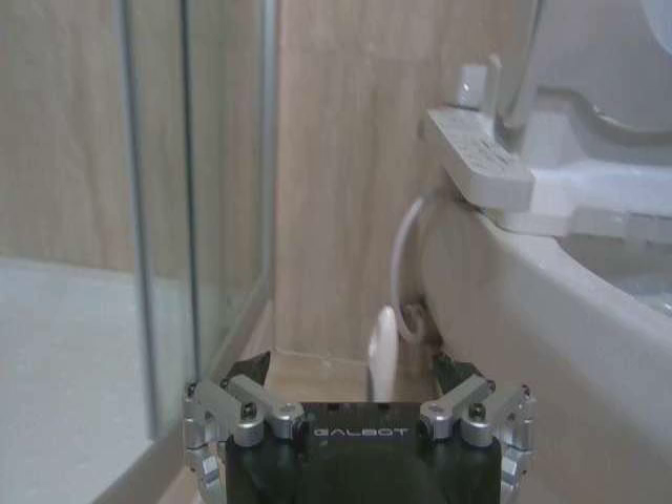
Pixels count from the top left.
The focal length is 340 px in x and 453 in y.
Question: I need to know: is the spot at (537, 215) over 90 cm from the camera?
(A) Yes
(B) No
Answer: (B)

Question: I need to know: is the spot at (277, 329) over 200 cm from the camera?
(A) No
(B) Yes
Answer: (A)

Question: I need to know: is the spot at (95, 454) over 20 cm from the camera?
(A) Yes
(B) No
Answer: (A)

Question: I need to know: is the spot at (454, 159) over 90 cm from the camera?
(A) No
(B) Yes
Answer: (A)

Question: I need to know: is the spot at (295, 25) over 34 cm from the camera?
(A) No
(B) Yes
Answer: (B)

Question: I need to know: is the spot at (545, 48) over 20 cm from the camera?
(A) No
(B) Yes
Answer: (B)

